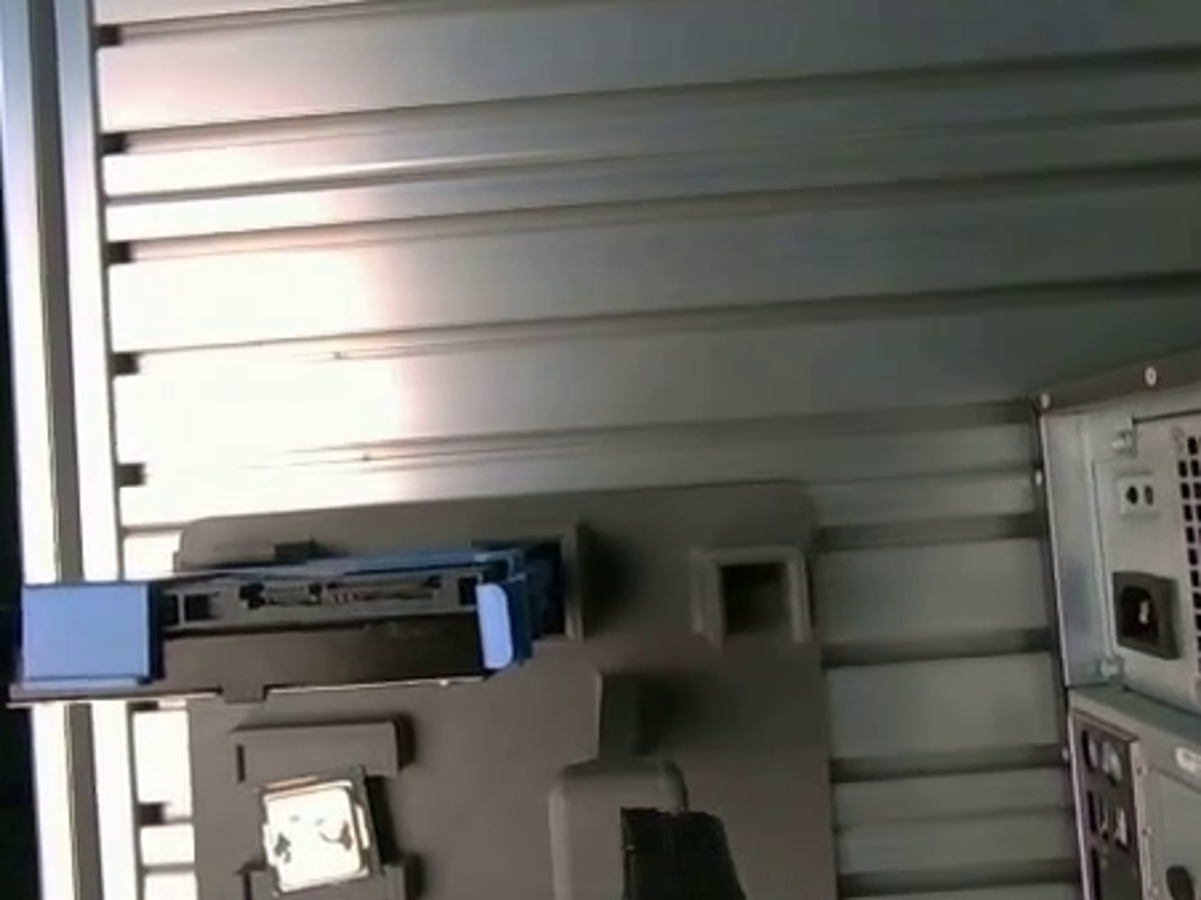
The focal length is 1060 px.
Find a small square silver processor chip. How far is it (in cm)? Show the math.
Position in the image: (318, 832)
Endpoints: (265, 841), (370, 823)
Span in the image = √((370 − 265)² + (841 − 823)²) = 107 px
Physical span ≈ 3.5 cm
Depth = focal length × physical span ÷ span in the image = 1060 × 3.5 ÷ 107 = 34.7 cm
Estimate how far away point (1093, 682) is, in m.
0.348
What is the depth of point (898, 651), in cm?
36.3
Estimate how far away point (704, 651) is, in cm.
36.0
